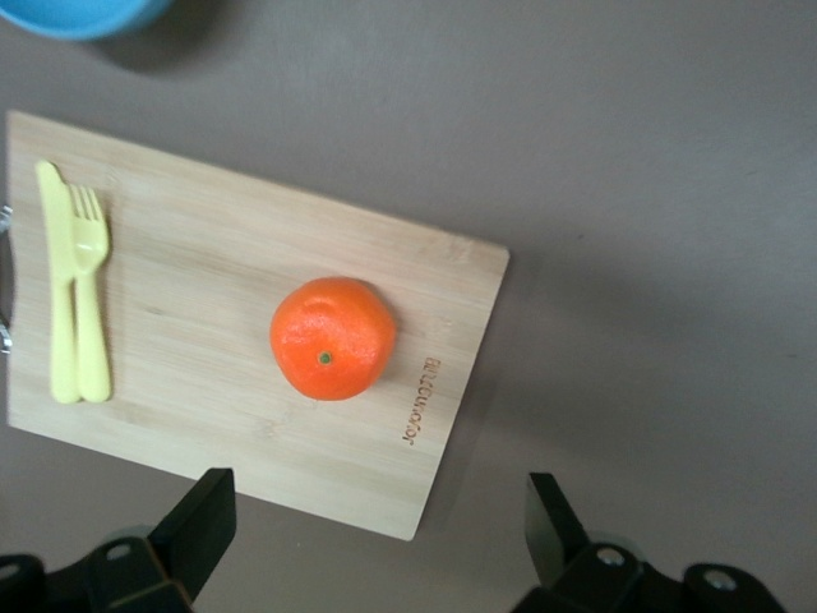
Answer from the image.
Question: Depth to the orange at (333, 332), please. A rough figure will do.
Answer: 28cm

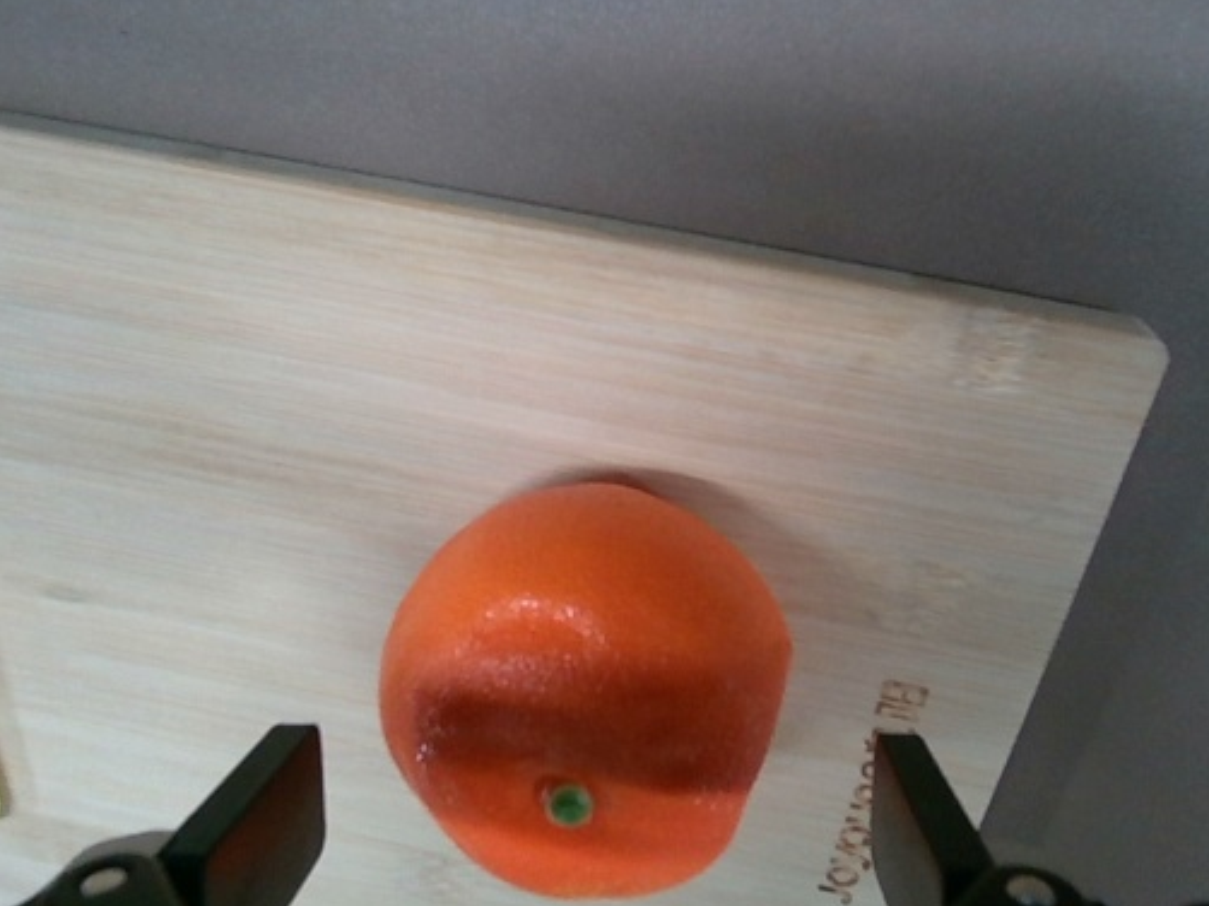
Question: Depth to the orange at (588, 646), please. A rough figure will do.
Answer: 15cm

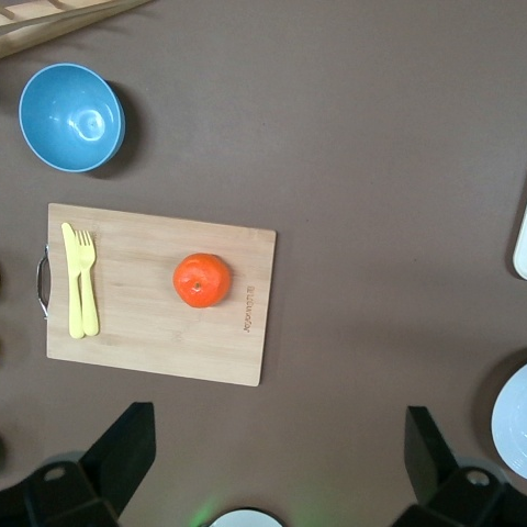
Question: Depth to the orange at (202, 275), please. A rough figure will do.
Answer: 56cm

